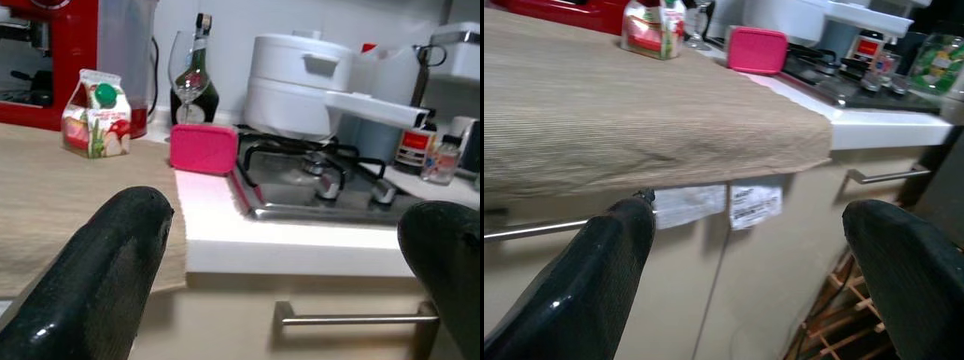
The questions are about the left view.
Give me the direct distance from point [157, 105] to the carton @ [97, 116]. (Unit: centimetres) Approximately 35.7 centimetres.
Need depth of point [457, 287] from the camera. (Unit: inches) I'd estimate 3.1 inches.
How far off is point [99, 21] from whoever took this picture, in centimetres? That's 59.3 centimetres.
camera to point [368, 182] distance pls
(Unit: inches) It's about 23.5 inches away.
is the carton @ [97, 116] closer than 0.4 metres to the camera no
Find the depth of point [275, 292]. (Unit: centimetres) 40.4 centimetres, roughly.
